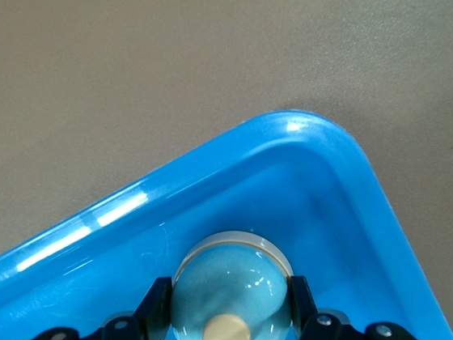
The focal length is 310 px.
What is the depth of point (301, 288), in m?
0.140
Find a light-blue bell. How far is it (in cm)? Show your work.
Pixel: (233, 277)
Edge pixels: (172, 298), (289, 302)
Apparent size = sqrt((289 - 172)^2 + (302 - 298)^2) = 117 px
Real size: about 5.2 cm
Depth = focal length * real size / apparent size = 310 * 5.2 / 117 = 13.8 cm
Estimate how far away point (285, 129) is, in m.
0.129
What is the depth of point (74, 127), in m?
0.168
